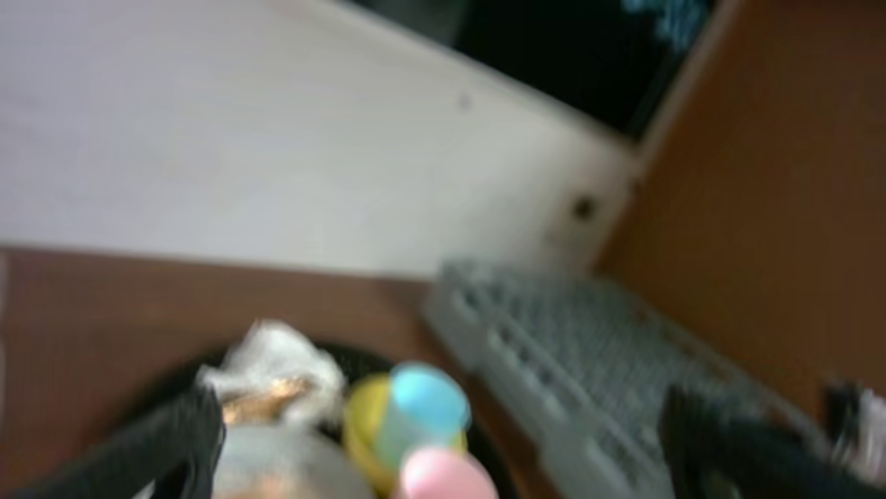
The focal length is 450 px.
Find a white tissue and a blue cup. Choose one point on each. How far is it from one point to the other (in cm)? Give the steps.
White tissue: pixel (274, 354), depth ≈ 46.4 cm
Blue cup: pixel (429, 424), depth ≈ 38.9 cm
Difference across the image ≈ 16.9 cm
Depth difference = 46.4 - 38.9 = 7.5 cm
Distance = sqrt(difference across the image^2 + depth difference^2) = sqrt(16.9^2 + 7.5^2) = 18.5 cm
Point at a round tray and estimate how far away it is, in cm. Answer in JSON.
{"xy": [362, 362], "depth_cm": 57.4}
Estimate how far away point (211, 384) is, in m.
0.430
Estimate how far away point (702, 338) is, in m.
0.909
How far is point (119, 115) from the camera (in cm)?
49.5
